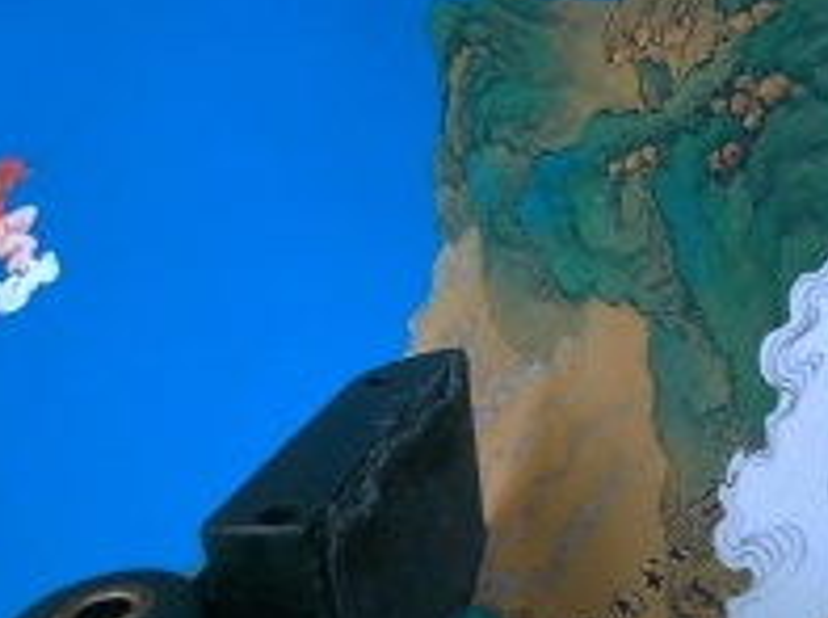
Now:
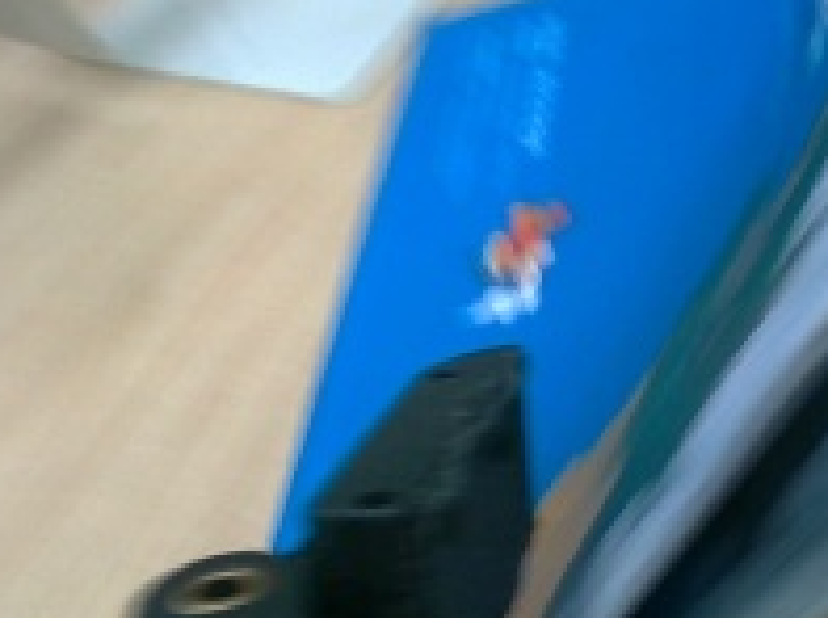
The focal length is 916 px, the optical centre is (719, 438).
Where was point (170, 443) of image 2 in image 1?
out of view
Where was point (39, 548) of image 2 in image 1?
out of view
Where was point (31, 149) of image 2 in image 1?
out of view
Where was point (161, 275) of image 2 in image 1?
out of view
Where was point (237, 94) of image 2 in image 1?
out of view
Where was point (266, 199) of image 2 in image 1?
out of view
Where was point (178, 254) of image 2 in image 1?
out of view
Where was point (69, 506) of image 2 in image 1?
out of view
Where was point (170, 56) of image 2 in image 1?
out of view
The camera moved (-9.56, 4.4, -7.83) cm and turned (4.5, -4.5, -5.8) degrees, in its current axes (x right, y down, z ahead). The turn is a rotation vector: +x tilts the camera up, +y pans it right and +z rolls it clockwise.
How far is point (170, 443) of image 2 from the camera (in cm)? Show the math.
Same point in image 1: out of view, so can't triangulate
Estimated depth ≈ 23.3 cm
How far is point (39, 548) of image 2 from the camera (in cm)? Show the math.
Same point in image 1: out of view, so can't triangulate
Estimated depth ≈ 22.1 cm
